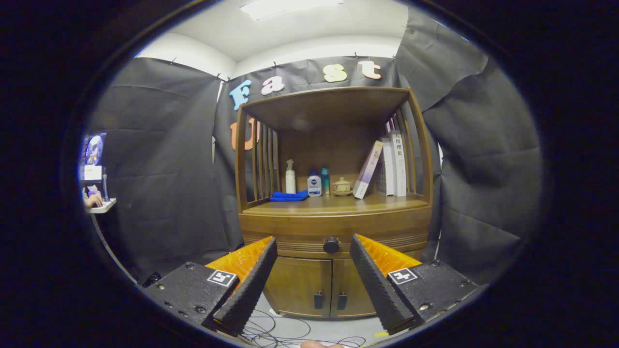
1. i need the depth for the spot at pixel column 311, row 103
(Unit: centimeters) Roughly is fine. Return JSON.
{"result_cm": 47}
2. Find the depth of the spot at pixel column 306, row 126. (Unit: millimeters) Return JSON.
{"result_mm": 711}
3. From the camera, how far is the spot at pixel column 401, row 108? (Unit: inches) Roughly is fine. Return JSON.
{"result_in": 18}
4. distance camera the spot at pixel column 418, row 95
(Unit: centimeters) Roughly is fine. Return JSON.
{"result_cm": 81}
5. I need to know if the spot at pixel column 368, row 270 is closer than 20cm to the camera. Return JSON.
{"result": true}
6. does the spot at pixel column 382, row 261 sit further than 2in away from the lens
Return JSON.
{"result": true}
